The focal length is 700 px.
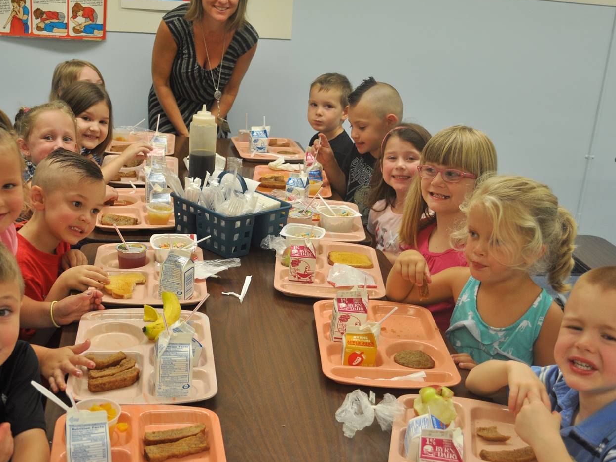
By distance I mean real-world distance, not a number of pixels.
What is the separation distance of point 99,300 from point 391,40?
125 inches

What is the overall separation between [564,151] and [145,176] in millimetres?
3153

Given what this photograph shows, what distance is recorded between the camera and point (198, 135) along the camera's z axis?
2.55 m

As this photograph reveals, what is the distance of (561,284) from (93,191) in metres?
1.26

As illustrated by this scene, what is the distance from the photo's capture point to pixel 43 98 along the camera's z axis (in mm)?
4106

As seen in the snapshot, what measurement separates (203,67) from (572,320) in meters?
2.92

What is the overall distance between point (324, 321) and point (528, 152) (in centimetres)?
344

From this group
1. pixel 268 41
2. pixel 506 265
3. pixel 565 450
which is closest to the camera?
pixel 565 450

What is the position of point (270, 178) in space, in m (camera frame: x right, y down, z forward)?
(-0.16, -0.22, 2.97)

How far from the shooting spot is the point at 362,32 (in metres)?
4.35

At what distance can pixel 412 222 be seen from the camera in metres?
2.28

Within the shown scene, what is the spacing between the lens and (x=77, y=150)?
2.60m

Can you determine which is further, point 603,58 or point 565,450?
point 603,58

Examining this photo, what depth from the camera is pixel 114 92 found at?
13.7 feet

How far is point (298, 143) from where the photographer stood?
3.93 metres

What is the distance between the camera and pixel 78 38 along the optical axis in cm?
402

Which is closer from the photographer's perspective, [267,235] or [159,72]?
[267,235]

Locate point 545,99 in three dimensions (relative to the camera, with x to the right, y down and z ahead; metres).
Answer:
(1.55, -0.86, 4.70)

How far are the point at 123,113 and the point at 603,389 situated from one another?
11.5 ft

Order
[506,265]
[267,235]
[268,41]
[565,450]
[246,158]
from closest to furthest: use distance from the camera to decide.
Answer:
[565,450], [506,265], [267,235], [246,158], [268,41]

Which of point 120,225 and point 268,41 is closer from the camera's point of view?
point 120,225

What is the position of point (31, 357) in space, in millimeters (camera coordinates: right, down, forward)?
(-534, 244, 1322)

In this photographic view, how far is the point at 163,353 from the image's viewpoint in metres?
1.36
